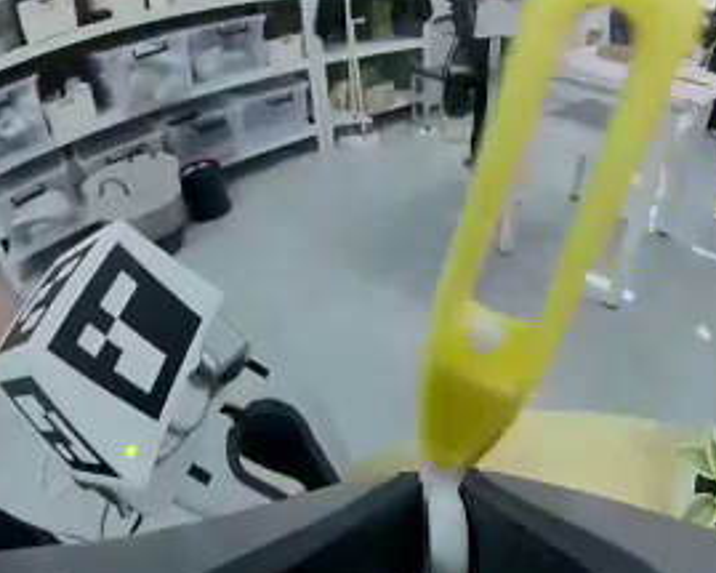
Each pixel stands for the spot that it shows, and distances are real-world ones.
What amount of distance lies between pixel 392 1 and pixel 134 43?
170.4 centimetres

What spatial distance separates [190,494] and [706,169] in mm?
3113

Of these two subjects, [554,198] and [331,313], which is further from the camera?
[554,198]

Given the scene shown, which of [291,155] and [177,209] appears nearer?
[177,209]

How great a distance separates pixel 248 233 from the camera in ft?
6.475

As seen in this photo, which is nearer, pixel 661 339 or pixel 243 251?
pixel 661 339

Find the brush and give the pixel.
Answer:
(536, 147)

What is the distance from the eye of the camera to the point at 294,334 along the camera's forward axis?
145.8cm

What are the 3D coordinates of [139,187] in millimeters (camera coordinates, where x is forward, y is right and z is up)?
(1584, -895, 387)

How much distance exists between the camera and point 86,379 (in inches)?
5.38

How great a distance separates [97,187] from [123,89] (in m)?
0.542

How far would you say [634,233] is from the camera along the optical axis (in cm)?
108.3

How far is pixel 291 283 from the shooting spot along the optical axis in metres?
1.662

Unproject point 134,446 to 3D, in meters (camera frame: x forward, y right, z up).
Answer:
(0.144, -0.086, -0.059)

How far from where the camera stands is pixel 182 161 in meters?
2.047

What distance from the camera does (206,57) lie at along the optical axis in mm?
1897

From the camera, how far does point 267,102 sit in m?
2.189

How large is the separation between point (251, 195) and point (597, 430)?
2225 mm
